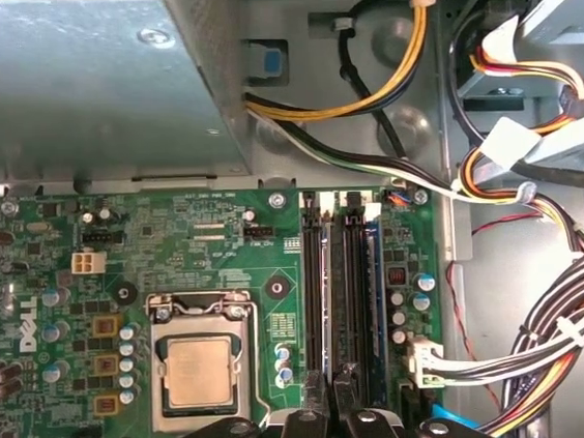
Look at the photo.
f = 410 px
- what is distance of the processor at (199,372) to the camera
1: 338 mm 2: 194 mm 3: 111 mm
- 2
- what is distance of the spot at (107,26) to the camera
1: 37 mm 2: 18 mm 3: 9 mm 4: 77 mm
- 4
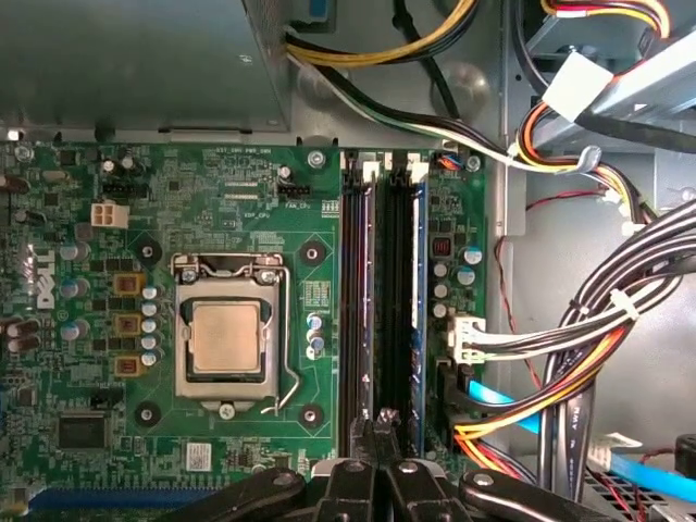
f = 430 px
- what is distance of the green motherboard at (110,273) to the camera
1: 670 mm 2: 197 mm 3: 107 mm 4: 363 mm
- 2
- what is distance of the processor socket at (226,338) to the camera
1: 105 mm 2: 193 mm
- 2
